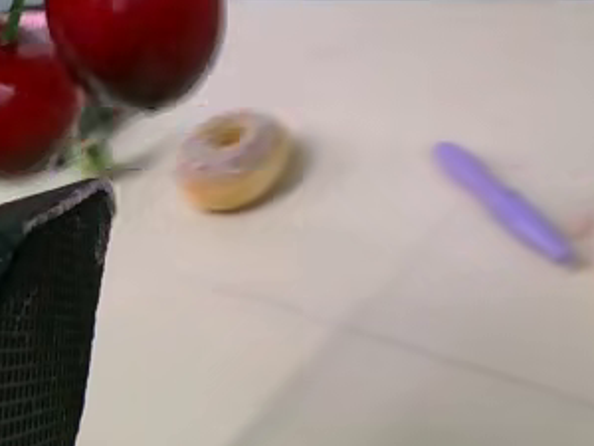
### Picture a shutter sliding up over the image from the bottom. Which gets covered first: the doughnut or the glossy red cherry at column 133, row 0? Format: JSON
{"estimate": "the doughnut"}

### Is the statement that the doughnut outsizes the glossy red cherry at column 133, row 0 in real life untrue? Format: JSON
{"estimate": "no"}

### In a largest-first ranking, would it be wrong to place the doughnut ahead of the glossy red cherry at column 133, row 0? Format: JSON
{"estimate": "no"}

